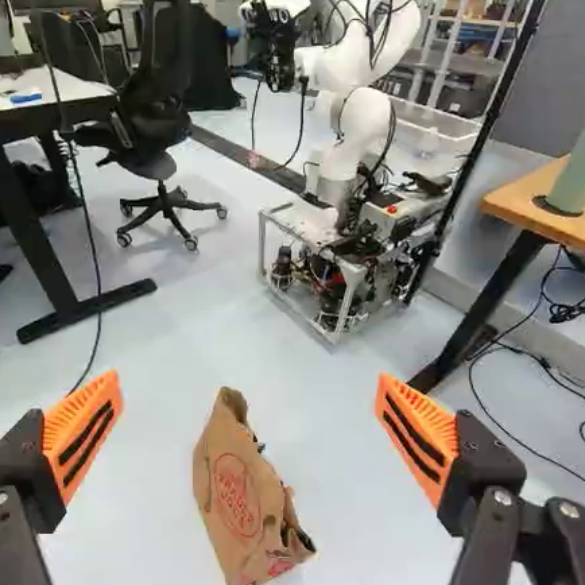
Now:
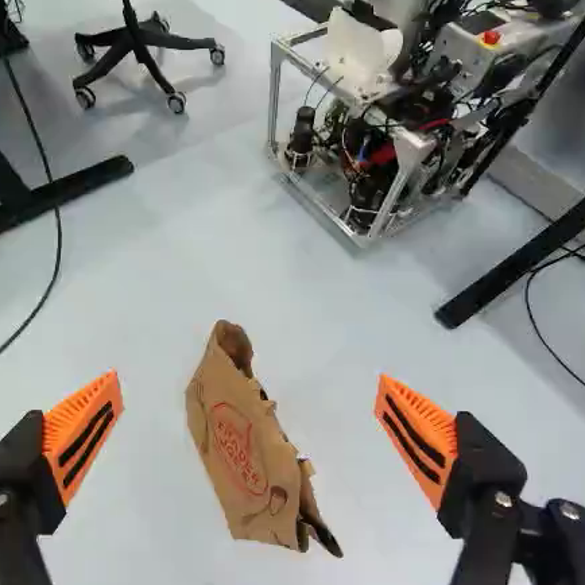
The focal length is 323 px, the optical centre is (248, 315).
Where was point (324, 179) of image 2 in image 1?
[301, 294]
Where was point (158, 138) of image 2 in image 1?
[176, 267]
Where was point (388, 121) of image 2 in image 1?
[335, 257]
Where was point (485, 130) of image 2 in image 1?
[411, 260]
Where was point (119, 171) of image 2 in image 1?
[146, 289]
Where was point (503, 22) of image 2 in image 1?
[401, 199]
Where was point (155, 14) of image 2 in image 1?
[178, 187]
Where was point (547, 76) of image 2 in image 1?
[440, 226]
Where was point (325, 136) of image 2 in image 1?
[300, 265]
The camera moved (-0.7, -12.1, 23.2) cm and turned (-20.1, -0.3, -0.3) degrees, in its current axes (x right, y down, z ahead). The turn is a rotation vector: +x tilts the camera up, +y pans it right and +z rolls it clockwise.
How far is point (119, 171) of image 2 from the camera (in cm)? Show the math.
In image 1: (146, 289)
Lens distortion: small
Corrected for the turn = (146, 289) rotated by (20.1, 0.3, 0.3) degrees = (139, 166)
Disparity in x = 139 - 119 = 20 px
Pixels from centre = 139 - 248 = -109 px
Depth = (focal length * move right - pixels from centre * move ahead) / disparity = (323 * (-0.7) - (-109) * 23.2) / 20 = (-226.1 - (-2528.8)) / 20 = 2302.7 / 20 = 115.1 cm
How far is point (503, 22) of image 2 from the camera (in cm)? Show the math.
In image 1: (401, 199)
Lens distortion: too large to triangulate
Depth by eye ≈ 64.2 cm
